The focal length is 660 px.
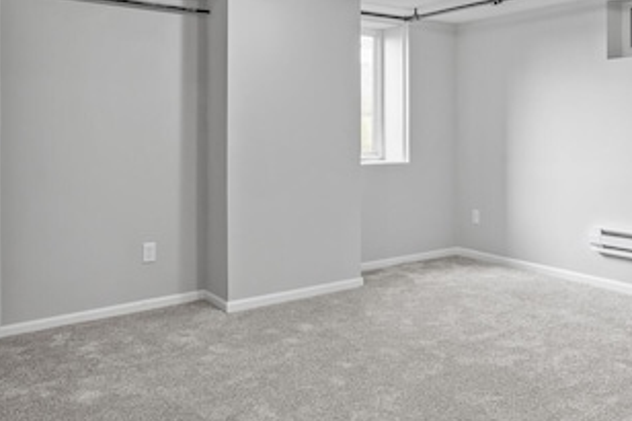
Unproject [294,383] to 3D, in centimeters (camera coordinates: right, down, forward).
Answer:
(-8, 83, 338)

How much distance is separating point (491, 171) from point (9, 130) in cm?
368

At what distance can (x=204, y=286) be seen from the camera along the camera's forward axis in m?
5.08

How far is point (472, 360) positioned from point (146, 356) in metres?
1.76

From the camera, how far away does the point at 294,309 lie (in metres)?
4.70

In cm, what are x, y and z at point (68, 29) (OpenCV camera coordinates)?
(-152, -115, 443)

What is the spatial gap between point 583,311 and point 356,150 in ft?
6.76

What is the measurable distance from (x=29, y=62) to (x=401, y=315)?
2.79 m

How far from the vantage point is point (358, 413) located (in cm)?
298

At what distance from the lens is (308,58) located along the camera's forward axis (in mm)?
4851

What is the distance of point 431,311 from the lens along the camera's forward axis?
14.6 ft

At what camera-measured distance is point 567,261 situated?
202 inches

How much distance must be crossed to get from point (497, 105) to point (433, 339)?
103 inches

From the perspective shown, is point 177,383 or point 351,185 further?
point 351,185

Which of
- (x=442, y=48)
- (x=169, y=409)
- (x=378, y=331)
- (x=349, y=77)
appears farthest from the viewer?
(x=442, y=48)

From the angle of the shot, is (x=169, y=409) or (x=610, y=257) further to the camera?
(x=610, y=257)

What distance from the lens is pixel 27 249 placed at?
4477 millimetres

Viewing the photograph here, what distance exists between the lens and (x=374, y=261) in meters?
5.83

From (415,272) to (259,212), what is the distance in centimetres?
158

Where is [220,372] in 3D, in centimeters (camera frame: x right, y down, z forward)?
(-45, 80, 359)

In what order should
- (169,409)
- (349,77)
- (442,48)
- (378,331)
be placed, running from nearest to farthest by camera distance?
(169,409)
(378,331)
(349,77)
(442,48)

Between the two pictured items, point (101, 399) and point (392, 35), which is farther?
point (392, 35)

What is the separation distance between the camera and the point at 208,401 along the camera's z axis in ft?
10.6
